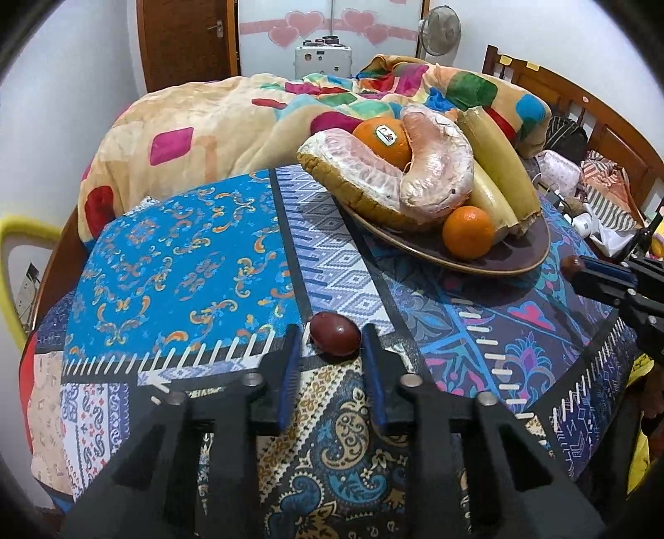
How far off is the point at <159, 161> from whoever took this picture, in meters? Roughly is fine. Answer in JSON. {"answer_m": 0.36}
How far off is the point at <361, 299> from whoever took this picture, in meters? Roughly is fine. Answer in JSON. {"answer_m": 0.14}
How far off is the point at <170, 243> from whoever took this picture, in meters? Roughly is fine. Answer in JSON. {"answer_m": 0.17}
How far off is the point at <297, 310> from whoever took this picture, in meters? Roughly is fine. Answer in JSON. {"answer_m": 0.14}
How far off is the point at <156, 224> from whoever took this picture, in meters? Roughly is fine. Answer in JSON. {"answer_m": 0.19}
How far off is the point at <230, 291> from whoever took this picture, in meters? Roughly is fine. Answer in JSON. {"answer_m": 0.15}
